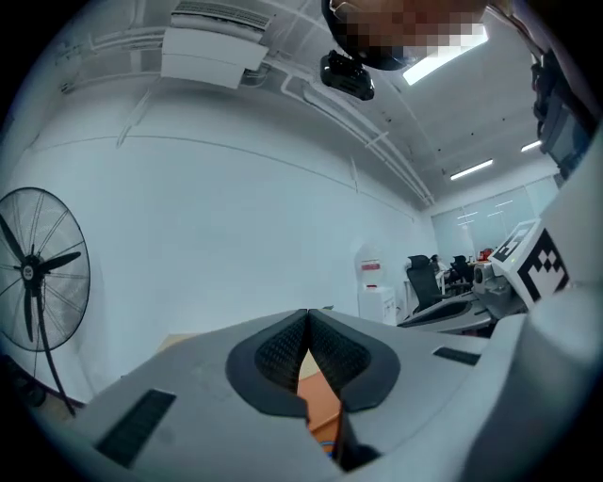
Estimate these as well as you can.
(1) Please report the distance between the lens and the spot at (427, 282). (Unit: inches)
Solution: Roughly 49.0 in
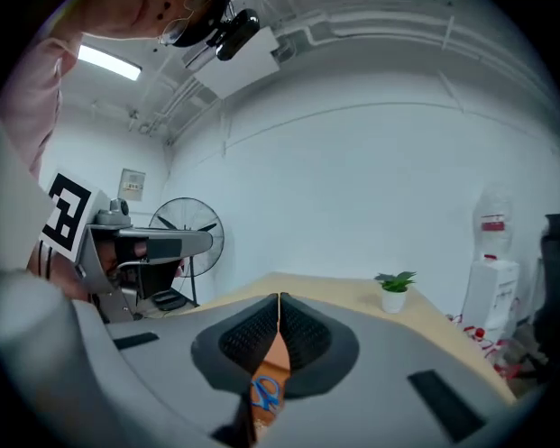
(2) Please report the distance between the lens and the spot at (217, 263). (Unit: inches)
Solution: Roughly 52.7 in
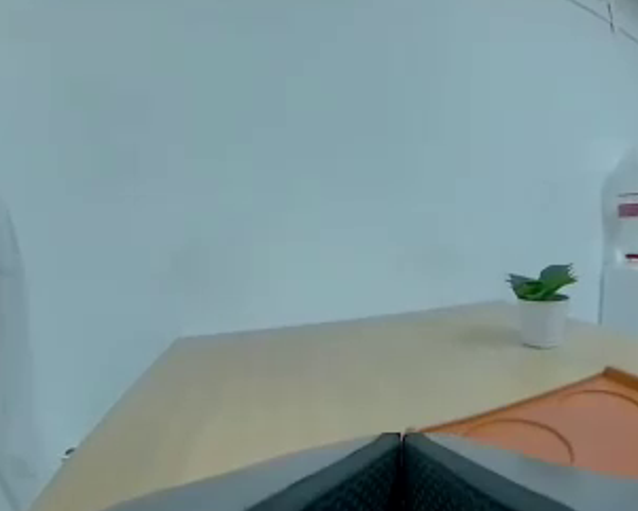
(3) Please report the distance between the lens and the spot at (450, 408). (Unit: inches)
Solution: Roughly 13.6 in
